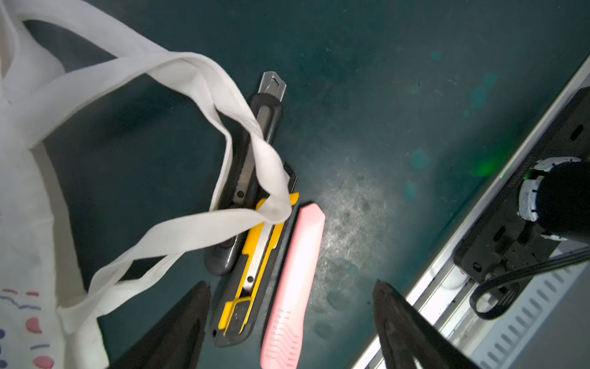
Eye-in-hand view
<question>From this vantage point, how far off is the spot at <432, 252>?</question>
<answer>19.2 centimetres.</answer>
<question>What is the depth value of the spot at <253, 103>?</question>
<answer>16.9 centimetres.</answer>
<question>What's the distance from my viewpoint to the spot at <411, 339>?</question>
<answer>I'd say 6.9 centimetres.</answer>
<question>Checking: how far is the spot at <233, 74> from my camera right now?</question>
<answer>I'd estimate 17.1 centimetres.</answer>
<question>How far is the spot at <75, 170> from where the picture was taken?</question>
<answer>Somewhere near 16.9 centimetres.</answer>
